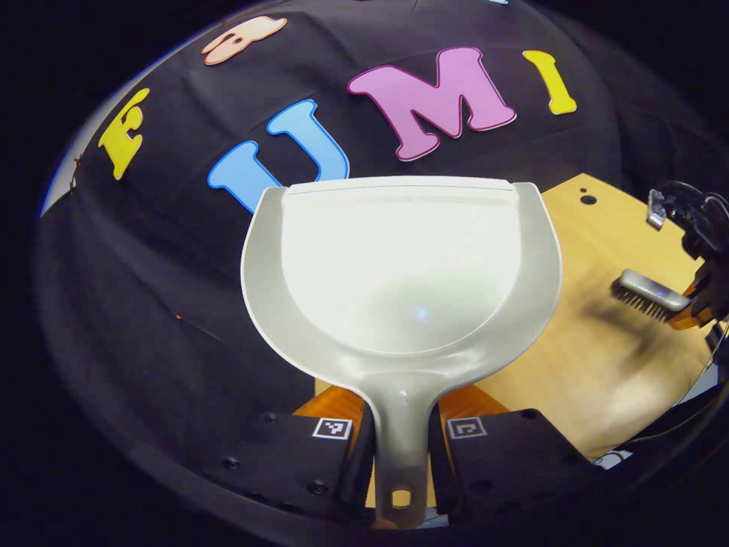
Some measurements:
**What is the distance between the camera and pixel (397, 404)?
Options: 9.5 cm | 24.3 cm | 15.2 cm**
9.5 cm

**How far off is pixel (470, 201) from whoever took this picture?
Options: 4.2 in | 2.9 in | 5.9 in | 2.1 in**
5.9 in

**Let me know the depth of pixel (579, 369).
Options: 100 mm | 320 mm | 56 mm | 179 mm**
179 mm

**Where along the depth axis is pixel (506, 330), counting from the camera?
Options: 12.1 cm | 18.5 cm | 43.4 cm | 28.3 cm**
12.1 cm

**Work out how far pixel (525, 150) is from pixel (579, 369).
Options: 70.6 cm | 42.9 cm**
42.9 cm

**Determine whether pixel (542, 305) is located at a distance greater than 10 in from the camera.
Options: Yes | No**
No

